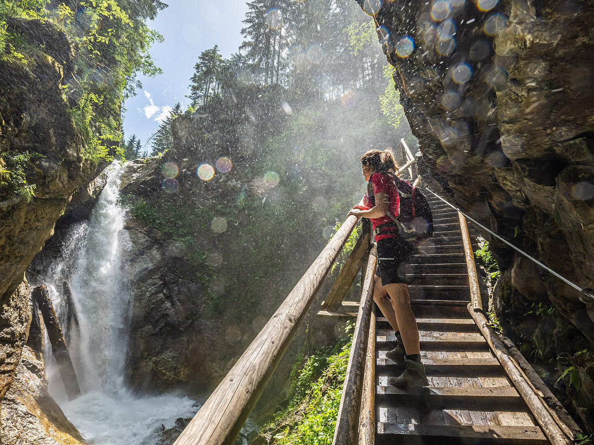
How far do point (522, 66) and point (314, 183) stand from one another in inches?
596

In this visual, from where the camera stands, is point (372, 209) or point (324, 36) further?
point (324, 36)

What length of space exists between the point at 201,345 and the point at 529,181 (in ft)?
42.3

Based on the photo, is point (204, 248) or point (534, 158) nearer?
point (534, 158)

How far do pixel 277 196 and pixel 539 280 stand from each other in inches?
538

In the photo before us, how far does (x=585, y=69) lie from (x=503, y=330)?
12.3ft

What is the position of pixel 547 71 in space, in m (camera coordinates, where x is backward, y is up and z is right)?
(-1.88, 1.04, 1.73)

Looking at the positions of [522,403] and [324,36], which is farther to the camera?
[324,36]

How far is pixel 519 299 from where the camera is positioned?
3951 millimetres

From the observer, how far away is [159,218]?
14362 millimetres

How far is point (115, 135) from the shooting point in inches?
405

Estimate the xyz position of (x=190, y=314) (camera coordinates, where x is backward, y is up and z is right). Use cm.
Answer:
(-1259, -419, -487)

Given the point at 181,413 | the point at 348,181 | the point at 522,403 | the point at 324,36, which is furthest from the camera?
the point at 324,36

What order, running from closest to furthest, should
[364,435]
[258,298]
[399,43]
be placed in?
[364,435] < [399,43] < [258,298]

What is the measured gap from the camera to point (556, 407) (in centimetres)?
221

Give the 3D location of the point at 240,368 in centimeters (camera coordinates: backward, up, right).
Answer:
(-107, -57, -22)

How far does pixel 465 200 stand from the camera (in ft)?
16.6

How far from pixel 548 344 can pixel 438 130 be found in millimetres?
3036

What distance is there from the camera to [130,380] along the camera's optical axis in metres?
10.7

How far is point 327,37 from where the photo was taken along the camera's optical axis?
960 inches

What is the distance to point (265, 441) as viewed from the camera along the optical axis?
17.6ft

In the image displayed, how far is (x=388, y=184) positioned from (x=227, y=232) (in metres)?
13.9

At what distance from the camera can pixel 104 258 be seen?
12282 mm
